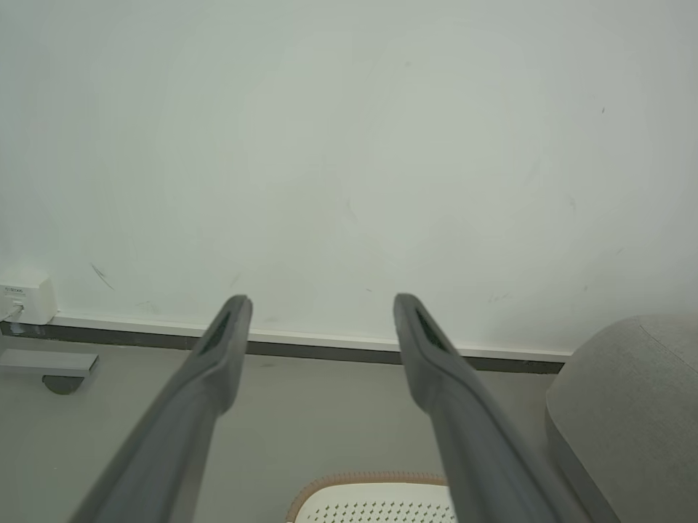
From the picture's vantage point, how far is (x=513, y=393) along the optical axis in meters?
0.84

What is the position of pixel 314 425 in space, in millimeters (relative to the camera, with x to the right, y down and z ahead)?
(-65, 315, 661)

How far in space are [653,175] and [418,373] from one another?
0.87 meters

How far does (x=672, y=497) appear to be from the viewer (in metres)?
0.44

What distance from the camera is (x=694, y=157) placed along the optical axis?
0.71 meters

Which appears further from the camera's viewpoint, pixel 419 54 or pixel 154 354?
pixel 154 354

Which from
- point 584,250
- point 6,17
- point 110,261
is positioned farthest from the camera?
point 584,250

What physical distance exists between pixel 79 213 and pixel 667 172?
1104 millimetres

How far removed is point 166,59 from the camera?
51.6cm

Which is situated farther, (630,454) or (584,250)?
(584,250)

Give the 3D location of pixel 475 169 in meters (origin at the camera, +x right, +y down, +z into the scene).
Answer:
(0.224, -0.164, 0.663)

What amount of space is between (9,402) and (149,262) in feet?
1.16

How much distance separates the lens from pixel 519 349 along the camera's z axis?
0.89 m

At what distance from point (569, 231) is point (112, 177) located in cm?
87.1

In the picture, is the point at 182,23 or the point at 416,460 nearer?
the point at 182,23

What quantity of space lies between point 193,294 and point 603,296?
90.6cm

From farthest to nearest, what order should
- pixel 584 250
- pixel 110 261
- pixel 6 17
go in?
pixel 584 250, pixel 110 261, pixel 6 17

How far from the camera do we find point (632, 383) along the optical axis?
0.52m

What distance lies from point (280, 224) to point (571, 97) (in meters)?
0.54

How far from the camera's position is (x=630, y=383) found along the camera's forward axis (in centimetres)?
52.7

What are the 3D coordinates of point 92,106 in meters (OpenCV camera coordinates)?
(-0.406, -0.248, 0.525)

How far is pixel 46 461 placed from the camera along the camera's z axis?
0.48 metres

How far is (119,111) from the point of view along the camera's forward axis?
1.754 feet
